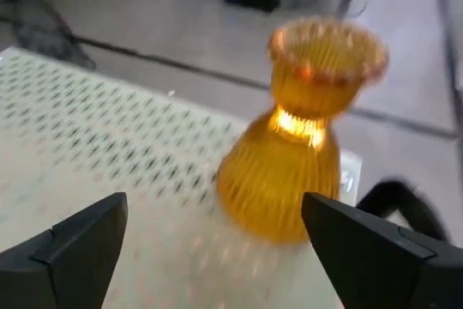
### How far does the TCP still need to travel forward to reach the level of the green rack at <61, 147>, in inches? Leave out the unit.
3.2

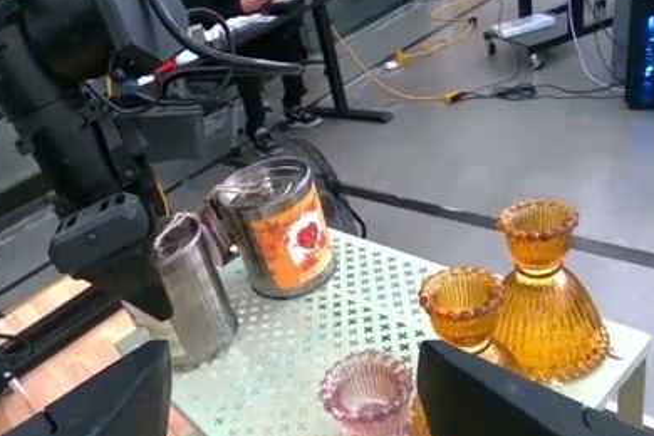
### How far does the TCP still need to travel forward to reach the level of the orange label at <277, 223>, in inches? Leave out the unit.
11.6

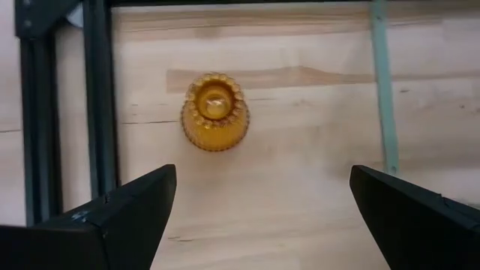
### How far does the TCP still need to travel forward to reach the level of the black frame rail at <98, 97>, in inches? Leave out the unit.
5.0

